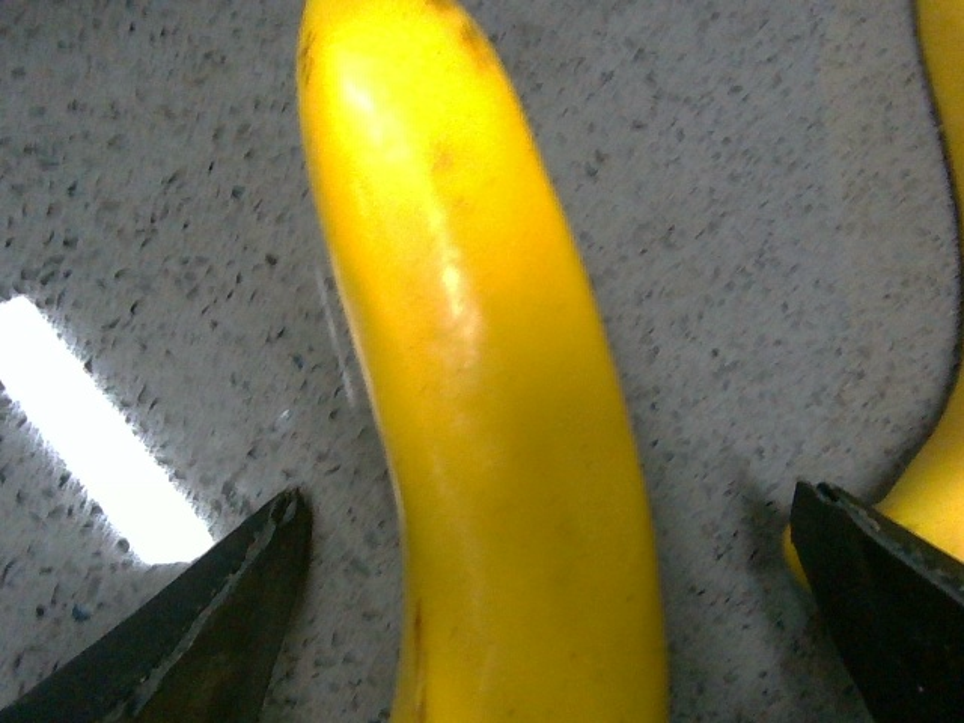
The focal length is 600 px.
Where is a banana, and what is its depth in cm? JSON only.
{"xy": [533, 613], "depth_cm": 7.6}
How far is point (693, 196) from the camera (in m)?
0.143
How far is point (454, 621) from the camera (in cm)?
7.7
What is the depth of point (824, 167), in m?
0.156
